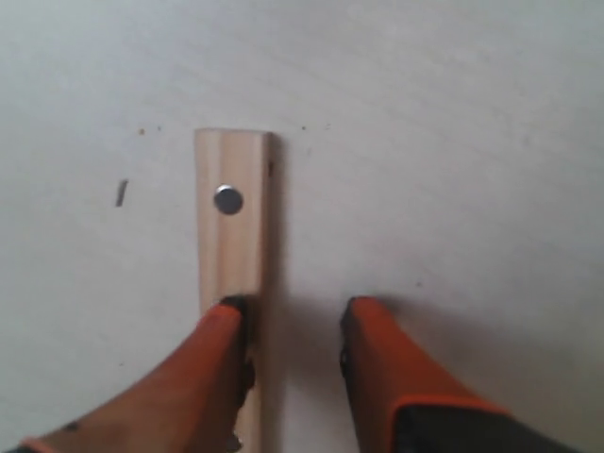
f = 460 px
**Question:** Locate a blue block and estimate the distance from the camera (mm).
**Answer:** This image doesn't seem to have a blue block in it.

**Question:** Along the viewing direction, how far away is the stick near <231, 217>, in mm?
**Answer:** It's about 109 mm away.

